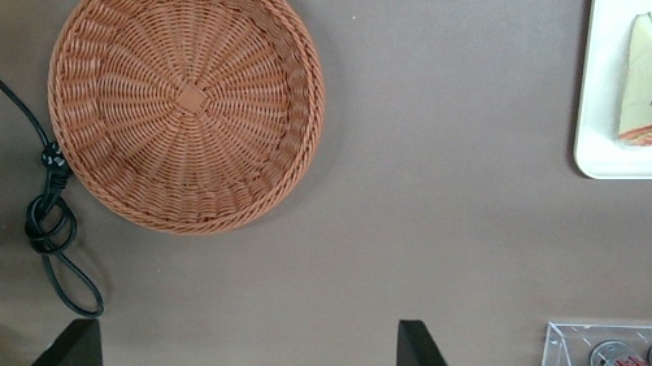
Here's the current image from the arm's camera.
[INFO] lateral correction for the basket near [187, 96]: left
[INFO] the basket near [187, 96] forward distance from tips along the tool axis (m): 0.420
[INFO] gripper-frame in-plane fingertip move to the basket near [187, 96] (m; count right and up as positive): (-0.101, 0.062)
